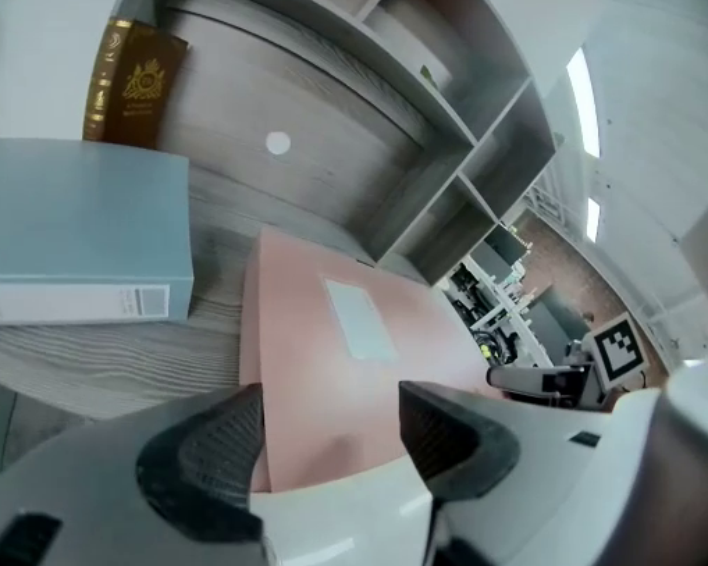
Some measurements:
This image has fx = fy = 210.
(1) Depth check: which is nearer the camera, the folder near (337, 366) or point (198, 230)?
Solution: It's the folder near (337, 366).
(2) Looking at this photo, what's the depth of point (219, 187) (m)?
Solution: About 0.327 m from the camera.
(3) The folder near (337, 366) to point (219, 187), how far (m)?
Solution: Roughly 0.395 m.
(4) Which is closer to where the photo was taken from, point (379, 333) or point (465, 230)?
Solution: The nearer one is point (379, 333).
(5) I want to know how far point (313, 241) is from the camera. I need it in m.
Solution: It's about 0.398 m away.
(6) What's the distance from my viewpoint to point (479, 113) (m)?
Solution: Somewhere near 0.336 m.
